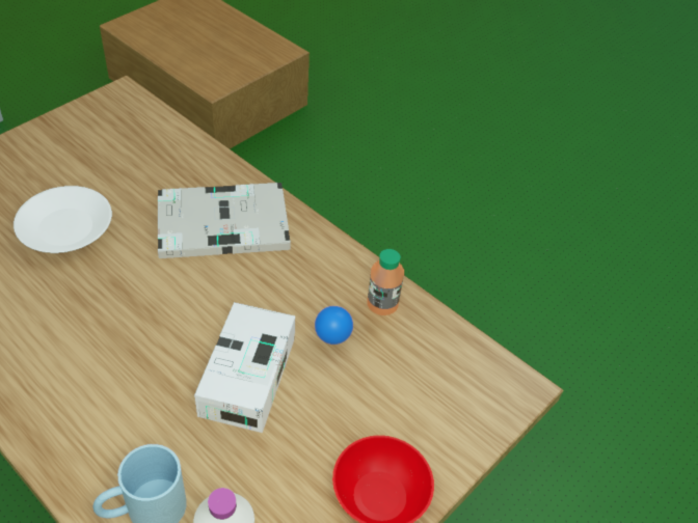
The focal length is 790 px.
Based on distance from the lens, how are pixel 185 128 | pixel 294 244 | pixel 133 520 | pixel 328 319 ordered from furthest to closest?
pixel 185 128 > pixel 294 244 > pixel 328 319 > pixel 133 520

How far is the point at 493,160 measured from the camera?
96.26 inches

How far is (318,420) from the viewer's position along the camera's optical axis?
1.09 metres

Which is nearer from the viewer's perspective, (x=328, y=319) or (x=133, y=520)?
(x=133, y=520)

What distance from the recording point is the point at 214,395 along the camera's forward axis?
1036 millimetres

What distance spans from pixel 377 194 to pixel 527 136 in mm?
569

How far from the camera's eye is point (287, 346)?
3.678ft

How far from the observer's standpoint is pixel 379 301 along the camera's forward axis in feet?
3.93

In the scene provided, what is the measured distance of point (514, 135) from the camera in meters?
2.54

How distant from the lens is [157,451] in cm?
95.3

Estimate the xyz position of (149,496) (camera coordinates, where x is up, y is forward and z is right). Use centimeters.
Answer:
(-29.7, 98.9, -25.2)

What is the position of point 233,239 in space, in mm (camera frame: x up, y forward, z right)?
(36, 1283, -188)

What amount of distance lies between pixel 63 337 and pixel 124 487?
0.30 m

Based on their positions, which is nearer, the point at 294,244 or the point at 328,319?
the point at 328,319

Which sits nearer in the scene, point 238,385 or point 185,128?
point 238,385

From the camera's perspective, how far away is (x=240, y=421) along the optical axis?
105.8 centimetres

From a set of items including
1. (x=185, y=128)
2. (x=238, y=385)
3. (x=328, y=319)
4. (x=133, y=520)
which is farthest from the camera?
(x=185, y=128)

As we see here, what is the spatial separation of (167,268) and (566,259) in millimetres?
1275

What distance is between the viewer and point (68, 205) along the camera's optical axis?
52.15 inches

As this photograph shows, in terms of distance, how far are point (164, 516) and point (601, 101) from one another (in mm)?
2217

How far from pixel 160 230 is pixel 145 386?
0.956 ft

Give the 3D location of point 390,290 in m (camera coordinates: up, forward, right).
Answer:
(-0.042, 1.176, 0.060)

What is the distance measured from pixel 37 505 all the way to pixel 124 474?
31.37 inches
